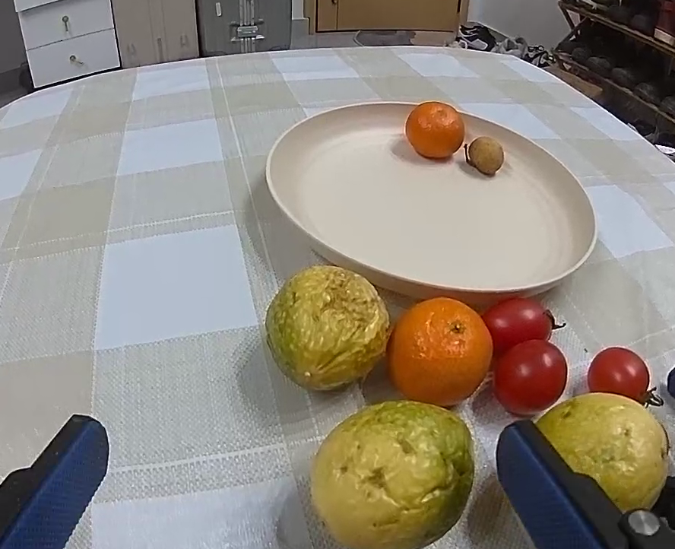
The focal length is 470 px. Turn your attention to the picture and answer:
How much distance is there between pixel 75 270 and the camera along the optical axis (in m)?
0.262

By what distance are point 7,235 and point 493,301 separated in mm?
323

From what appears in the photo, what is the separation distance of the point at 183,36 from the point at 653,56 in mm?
2107

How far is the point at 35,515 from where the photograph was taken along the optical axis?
0.067m

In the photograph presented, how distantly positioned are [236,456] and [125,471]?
0.167 ft

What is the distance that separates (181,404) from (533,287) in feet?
0.625

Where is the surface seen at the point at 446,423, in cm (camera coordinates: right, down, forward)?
(3.8, 5.1, 15.2)

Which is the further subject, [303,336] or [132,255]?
[132,255]

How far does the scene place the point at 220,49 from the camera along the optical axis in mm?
1891

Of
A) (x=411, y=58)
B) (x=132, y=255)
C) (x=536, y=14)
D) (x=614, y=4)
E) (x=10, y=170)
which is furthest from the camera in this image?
(x=536, y=14)

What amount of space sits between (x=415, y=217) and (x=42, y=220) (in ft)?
0.877

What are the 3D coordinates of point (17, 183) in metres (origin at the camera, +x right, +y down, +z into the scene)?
(-0.266, -0.079, 0.320)

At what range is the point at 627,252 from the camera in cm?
31.5

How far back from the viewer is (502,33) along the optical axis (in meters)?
2.983

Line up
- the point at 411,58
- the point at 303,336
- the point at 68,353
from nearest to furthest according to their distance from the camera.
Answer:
the point at 303,336 → the point at 68,353 → the point at 411,58

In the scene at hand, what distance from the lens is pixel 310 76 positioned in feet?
1.617

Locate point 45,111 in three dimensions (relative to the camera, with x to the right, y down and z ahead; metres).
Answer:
(-0.314, -0.182, 0.416)

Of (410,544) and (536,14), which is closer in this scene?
(410,544)

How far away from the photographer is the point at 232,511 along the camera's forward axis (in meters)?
0.172

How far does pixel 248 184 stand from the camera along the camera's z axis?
33.9 cm

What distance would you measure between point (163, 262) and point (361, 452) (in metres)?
0.188

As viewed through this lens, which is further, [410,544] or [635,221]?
[635,221]

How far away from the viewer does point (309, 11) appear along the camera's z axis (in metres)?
2.860
